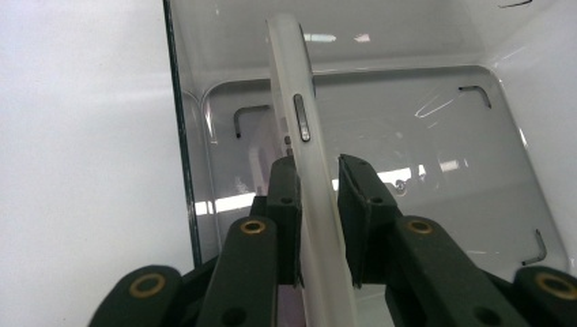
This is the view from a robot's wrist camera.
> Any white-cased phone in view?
yes
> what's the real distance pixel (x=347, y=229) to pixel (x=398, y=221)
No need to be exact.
0.02 m
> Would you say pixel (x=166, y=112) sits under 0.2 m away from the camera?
yes
